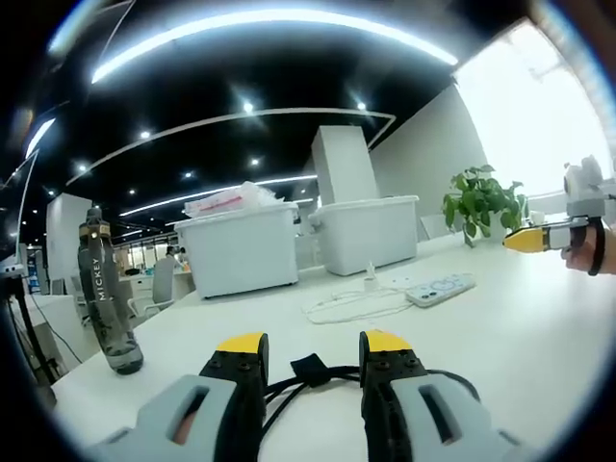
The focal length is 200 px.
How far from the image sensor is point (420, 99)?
2.450 meters

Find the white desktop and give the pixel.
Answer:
(500, 356)

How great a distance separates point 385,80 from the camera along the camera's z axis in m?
2.168

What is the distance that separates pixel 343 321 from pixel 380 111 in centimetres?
367.6

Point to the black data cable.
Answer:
(318, 377)

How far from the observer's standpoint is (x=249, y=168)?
445.7 cm

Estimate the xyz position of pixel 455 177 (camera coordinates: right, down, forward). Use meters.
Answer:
(0.625, -0.252, 0.717)

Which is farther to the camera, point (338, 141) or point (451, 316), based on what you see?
point (338, 141)

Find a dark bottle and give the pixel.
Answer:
[107, 298]

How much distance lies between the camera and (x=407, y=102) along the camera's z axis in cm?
263.7

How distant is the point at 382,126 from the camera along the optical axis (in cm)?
351.6

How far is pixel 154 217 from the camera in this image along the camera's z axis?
15.720ft

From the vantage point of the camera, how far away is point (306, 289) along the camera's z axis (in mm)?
598

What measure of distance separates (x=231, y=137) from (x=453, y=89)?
3.697 meters

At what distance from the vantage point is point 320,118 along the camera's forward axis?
320.5cm

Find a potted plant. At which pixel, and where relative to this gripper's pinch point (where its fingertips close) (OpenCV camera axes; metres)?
(481, 200), offset (0.644, -0.180, 0.453)

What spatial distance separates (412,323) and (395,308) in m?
0.069

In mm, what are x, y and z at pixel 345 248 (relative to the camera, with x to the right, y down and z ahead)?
(101, 48, 670)

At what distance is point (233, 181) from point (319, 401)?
5332 mm

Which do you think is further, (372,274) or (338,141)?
(338,141)

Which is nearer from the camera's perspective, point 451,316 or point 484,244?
point 451,316
